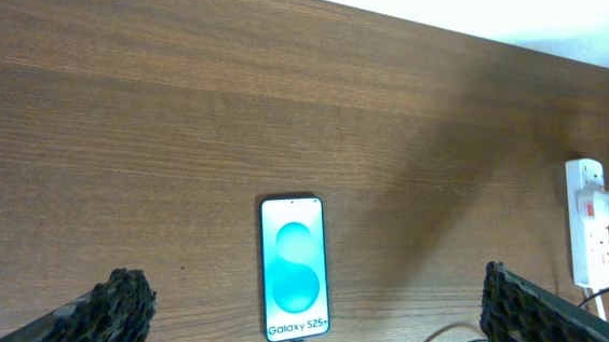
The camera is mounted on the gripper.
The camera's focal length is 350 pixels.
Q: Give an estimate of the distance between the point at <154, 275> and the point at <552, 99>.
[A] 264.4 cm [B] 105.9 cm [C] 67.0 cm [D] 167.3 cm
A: C
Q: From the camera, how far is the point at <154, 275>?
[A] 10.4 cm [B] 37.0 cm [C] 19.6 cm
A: B
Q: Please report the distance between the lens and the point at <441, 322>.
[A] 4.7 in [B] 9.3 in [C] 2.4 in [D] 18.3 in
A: D
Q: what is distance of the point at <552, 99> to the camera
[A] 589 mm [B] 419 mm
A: A
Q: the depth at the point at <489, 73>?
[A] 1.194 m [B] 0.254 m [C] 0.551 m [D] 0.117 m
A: C
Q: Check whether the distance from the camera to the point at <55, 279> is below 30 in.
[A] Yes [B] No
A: A
